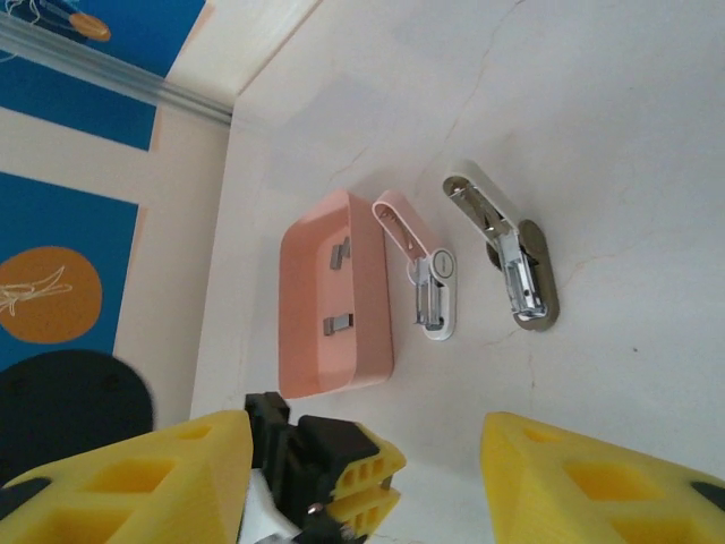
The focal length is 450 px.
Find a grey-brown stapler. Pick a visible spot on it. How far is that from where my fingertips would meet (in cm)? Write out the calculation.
Where the fingertips would meet: at (366, 431), depth ≈ 9.4 cm
Grey-brown stapler: at (515, 261), depth ≈ 26.8 cm
Forward = object depth - fingertip depth = 26.8 - 9.4 = 17.4 cm
Right of the fingertips ≈ 9.2 cm
Down from the fingertips ≈ -4.0 cm
Total distance = √(forward² + right² + down²) = √(17.4² + 9.2² + (-4.0)²) = 20.1 cm
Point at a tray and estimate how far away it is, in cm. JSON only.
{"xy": [374, 340], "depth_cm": 35.9}
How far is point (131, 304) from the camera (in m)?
0.80
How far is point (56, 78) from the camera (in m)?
0.78
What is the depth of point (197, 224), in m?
0.90
